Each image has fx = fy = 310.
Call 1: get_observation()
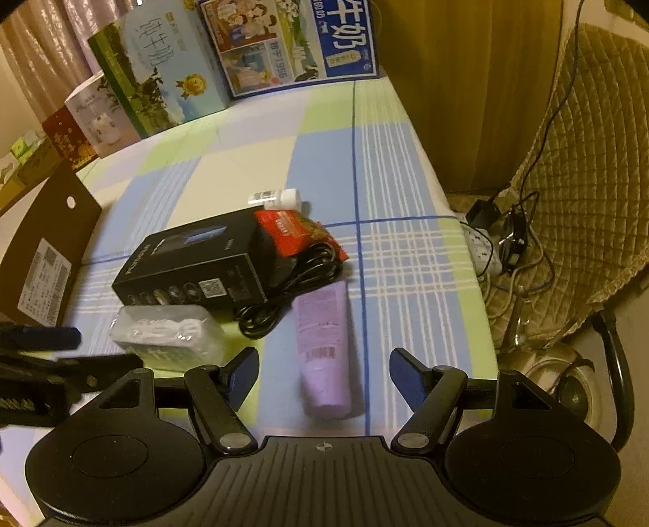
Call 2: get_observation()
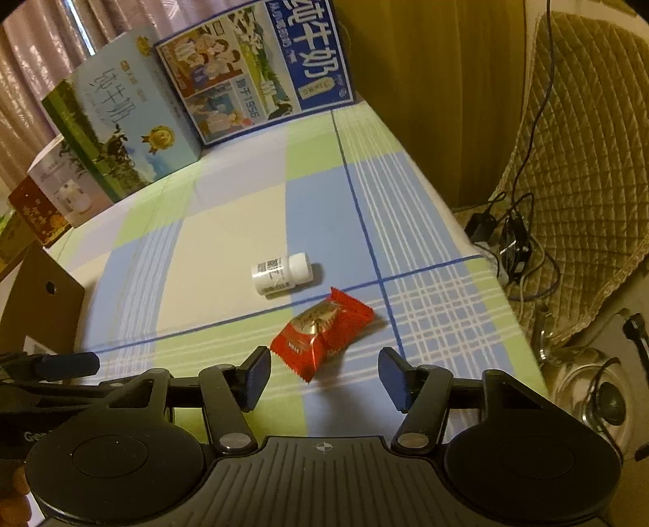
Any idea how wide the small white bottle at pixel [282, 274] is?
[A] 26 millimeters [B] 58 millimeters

A

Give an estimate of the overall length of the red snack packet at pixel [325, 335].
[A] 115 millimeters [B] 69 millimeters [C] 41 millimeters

B

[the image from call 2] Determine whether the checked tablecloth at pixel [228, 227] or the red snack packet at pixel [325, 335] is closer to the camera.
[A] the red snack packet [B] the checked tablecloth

A

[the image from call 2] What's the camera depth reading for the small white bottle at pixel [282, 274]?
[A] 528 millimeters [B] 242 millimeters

B

